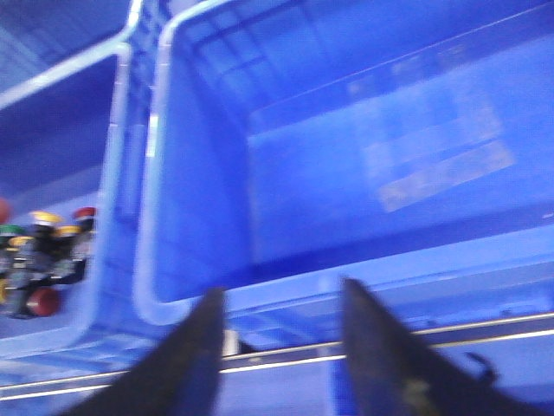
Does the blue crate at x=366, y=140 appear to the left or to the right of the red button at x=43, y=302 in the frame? Right
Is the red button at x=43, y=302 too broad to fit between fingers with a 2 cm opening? Yes
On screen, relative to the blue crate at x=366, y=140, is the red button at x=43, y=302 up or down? Down
